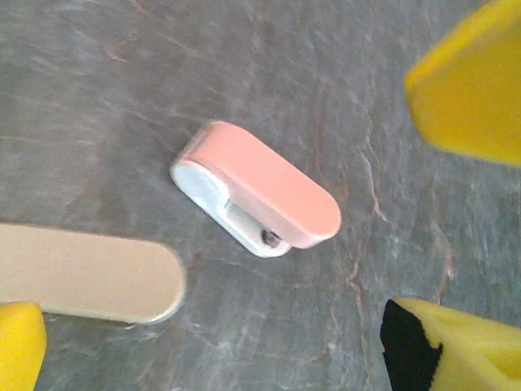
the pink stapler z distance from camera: 158 mm
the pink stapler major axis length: 65 mm
